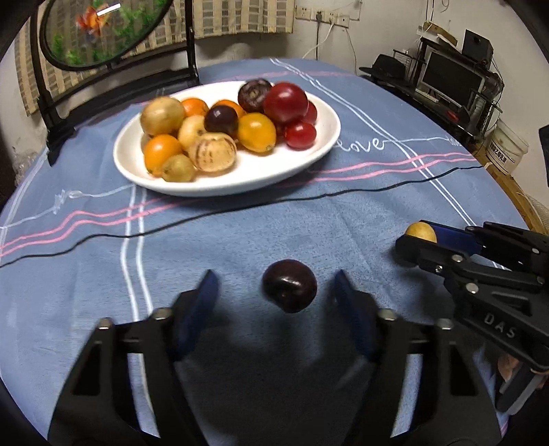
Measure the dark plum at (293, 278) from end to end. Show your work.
Physical size ≈ 2.8 cm
Edge pixels: (275, 304), (304, 264)
Size in the image = √((304 - 275)² + (304 - 264)²) = 49 px
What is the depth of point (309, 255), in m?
0.143
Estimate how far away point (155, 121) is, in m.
0.155
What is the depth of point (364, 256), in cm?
14.3
